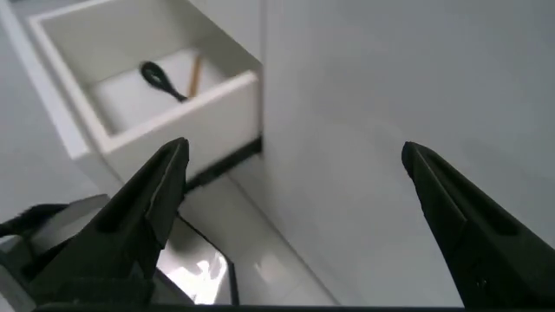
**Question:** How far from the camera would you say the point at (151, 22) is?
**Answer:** Close to 0.540 metres.

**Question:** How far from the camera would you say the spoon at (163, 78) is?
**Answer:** Close to 0.567 metres.

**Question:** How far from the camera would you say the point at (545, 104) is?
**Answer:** Close to 0.140 metres.

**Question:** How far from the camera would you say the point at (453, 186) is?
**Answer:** Close to 0.097 metres.

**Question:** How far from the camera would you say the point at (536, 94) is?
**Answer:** Close to 0.140 metres.

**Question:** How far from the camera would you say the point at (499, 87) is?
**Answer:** Close to 0.151 metres.

